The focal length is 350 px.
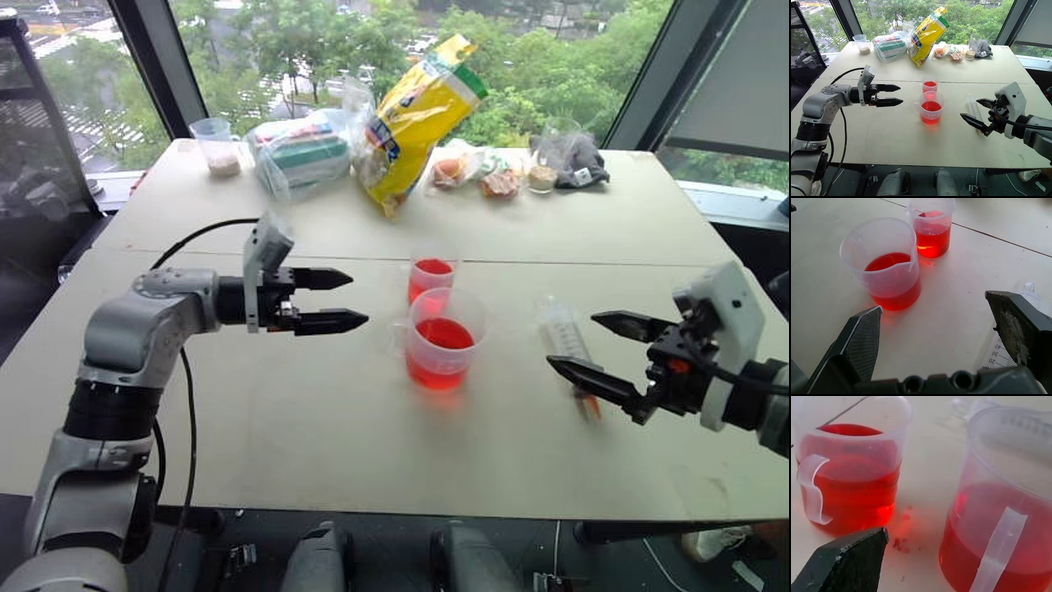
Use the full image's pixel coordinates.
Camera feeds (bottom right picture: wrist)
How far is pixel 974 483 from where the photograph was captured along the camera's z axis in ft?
0.580

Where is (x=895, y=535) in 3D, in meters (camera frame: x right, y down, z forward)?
(-0.018, 0.030, 0.251)

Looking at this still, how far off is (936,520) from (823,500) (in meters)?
0.089

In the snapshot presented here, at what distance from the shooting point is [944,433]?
0.361 metres

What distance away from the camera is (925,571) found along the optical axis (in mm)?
231

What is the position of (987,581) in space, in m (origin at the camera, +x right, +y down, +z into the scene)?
(0.033, 0.044, 0.170)

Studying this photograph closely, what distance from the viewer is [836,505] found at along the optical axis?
21.7cm

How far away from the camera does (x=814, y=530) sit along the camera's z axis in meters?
0.243

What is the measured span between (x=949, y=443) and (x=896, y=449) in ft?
0.440

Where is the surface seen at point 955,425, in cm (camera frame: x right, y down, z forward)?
(3.8, -7.5, 37.8)

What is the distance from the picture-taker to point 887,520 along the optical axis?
255 millimetres

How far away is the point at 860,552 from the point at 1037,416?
18.2 centimetres

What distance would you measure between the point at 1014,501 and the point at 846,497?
104 millimetres

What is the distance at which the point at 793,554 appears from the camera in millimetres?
226

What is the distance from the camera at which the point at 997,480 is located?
0.160m

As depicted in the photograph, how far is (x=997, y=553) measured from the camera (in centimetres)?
15.3
